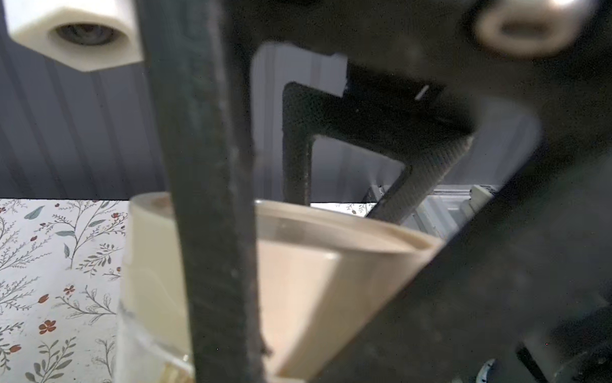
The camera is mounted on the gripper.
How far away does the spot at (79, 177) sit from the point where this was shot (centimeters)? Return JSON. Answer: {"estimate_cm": 49}
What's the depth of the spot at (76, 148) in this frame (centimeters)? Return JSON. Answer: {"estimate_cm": 46}
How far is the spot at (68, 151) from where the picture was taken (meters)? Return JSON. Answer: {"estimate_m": 0.46}
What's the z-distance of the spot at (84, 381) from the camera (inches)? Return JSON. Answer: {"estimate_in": 10}
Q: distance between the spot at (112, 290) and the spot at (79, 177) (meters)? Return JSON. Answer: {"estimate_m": 0.24}
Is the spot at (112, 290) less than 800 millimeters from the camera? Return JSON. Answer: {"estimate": true}
